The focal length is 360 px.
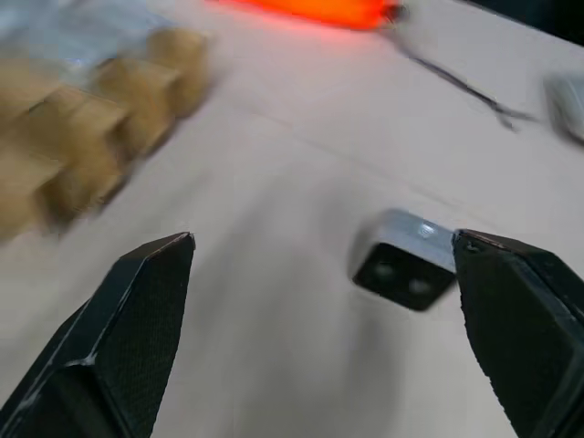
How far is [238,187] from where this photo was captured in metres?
0.204

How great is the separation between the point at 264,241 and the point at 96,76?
0.376 feet

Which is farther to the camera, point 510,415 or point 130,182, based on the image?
point 130,182

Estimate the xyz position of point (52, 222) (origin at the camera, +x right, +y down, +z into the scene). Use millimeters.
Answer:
(-103, 1, 156)

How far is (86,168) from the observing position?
17.1 cm

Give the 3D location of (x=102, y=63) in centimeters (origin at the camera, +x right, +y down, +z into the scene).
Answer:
(-9.2, -7.7, 17.6)

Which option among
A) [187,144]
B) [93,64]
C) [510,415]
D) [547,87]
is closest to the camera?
[510,415]

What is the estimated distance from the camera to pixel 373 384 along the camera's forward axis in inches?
5.77

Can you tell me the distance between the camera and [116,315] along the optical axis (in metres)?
0.060

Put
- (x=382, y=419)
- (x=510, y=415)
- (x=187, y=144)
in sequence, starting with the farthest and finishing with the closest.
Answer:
(x=187, y=144), (x=382, y=419), (x=510, y=415)

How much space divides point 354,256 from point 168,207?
10.0cm

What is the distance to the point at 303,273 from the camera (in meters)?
0.178

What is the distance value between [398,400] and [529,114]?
29.7 cm

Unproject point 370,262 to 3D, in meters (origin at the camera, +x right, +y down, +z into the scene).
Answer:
(0.038, 0.020, 0.167)

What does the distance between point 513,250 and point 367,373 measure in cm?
9.6

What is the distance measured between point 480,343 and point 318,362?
80mm

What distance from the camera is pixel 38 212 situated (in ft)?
0.475

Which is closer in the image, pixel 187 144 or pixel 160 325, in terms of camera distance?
pixel 160 325

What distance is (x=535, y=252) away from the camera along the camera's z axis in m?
0.073

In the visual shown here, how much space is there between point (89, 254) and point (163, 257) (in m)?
0.101

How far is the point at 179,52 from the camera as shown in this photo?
211mm

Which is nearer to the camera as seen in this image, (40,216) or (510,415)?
(510,415)

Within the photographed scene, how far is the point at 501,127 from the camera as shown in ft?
0.979
